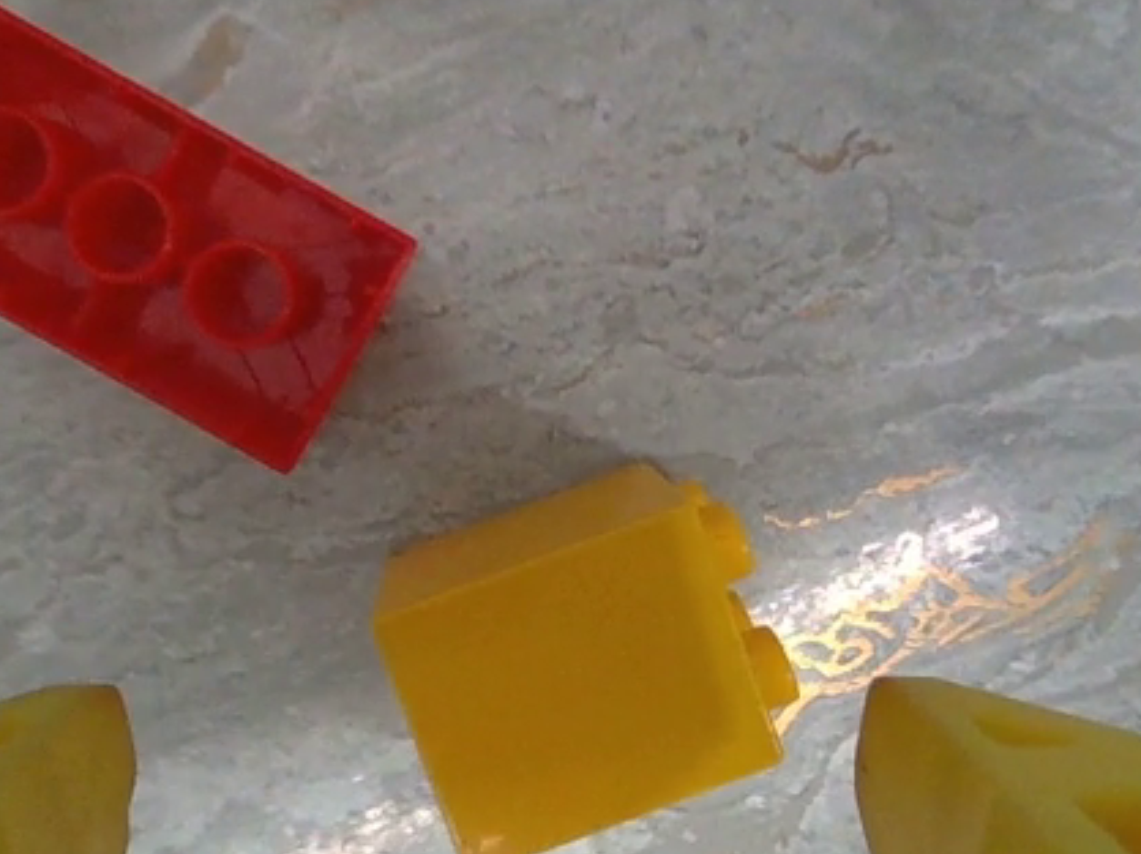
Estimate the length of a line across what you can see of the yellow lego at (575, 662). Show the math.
True size ≈ 3.9 cm
Edge pixels: (411, 724), (738, 602)
Size in the image = √((738 − 411)² + (724 − 602)²) = 349 px
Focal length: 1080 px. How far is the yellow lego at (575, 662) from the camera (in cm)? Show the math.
Distance from the camera = focal length × true size ÷ size in the image = 1080 × 3.9 ÷ 349 = 12.1 cm
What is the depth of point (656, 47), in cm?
14.7
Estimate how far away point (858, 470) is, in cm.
15.0
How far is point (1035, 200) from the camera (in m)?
0.15
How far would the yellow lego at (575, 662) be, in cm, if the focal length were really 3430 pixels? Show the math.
Distance from the camera = focal length × true size ÷ size in the image = 3430 × 3.9 ÷ 349 = 38.3 cm
